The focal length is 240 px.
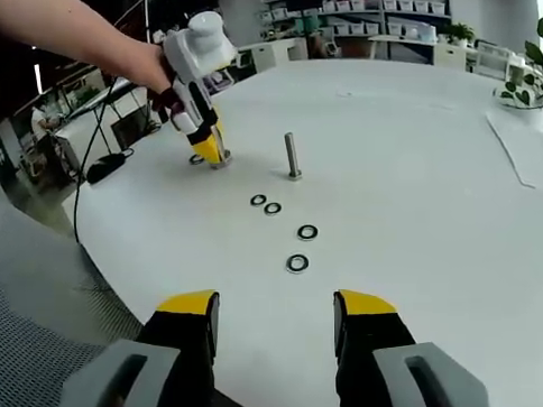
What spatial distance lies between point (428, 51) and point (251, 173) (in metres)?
4.744

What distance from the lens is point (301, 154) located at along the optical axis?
0.340 m

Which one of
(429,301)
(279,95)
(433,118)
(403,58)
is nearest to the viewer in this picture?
(429,301)

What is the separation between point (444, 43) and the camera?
1884mm

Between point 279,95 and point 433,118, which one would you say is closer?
point 433,118

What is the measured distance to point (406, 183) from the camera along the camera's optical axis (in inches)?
9.81

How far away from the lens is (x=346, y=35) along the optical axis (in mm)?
3871

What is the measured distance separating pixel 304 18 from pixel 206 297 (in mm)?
4233

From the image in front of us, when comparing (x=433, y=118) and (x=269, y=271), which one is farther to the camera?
(x=433, y=118)

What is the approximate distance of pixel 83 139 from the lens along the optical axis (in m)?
1.535

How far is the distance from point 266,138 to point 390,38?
2.961m

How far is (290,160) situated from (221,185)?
4.00 inches

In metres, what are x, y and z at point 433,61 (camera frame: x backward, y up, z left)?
(-1.815, 1.545, -1.828)

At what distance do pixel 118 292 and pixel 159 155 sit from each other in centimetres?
32.5

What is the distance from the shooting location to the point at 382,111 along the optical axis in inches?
16.17

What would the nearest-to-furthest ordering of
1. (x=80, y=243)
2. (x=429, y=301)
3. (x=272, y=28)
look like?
(x=429, y=301) → (x=80, y=243) → (x=272, y=28)

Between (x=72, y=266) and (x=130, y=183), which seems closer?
(x=72, y=266)

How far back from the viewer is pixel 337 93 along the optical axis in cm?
53.2

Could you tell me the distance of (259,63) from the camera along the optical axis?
120.83 inches

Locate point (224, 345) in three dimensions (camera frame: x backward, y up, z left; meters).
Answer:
(-0.156, -0.110, 0.035)

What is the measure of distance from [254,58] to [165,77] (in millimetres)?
3486

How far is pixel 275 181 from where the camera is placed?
0.991 ft

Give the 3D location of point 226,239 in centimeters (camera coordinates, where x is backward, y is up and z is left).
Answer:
(-24.2, -3.8, 4.7)
